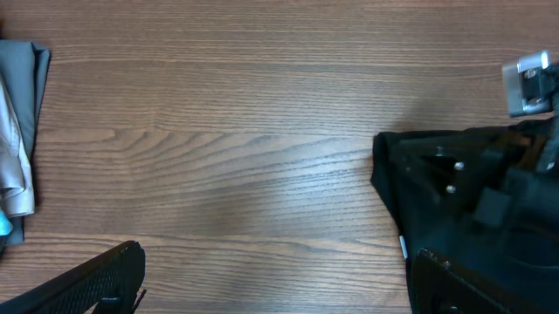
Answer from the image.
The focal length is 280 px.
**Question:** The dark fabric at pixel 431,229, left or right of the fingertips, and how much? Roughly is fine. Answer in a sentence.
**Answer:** Seen from the wrist camera, the dark fabric at pixel 431,229 is offset from the fingertips by 17 cm right.

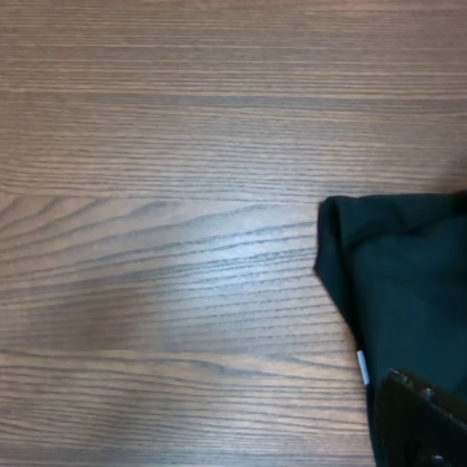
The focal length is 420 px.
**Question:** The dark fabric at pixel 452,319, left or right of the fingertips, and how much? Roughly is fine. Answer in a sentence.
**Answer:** Seen from the wrist camera, the dark fabric at pixel 452,319 is offset from the fingertips by 20 cm right.

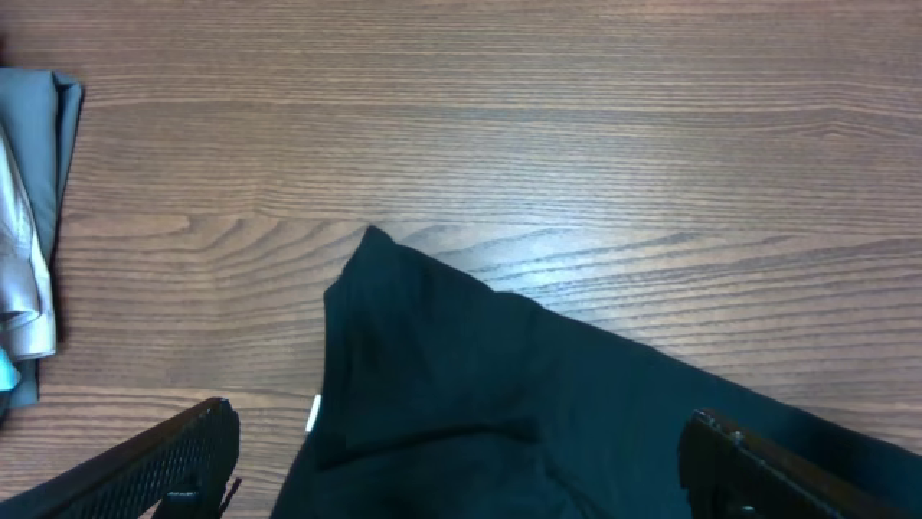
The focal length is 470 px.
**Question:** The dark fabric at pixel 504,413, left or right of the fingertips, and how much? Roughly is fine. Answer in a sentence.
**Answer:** Seen from the wrist camera, the dark fabric at pixel 504,413 is offset from the fingertips by 3 cm right.

